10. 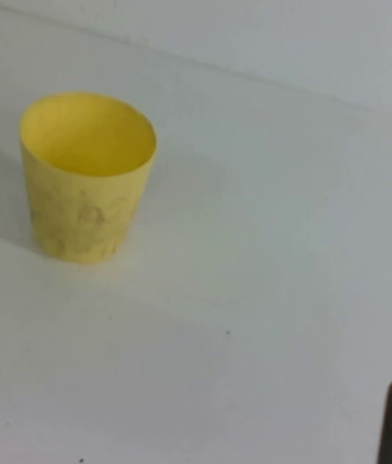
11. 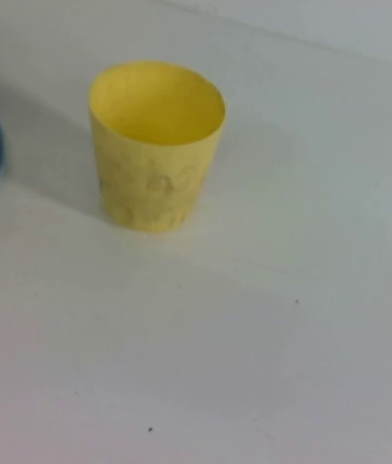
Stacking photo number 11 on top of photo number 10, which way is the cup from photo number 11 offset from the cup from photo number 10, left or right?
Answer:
right
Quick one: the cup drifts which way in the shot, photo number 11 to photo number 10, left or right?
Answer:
left
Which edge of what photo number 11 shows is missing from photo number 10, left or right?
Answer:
left
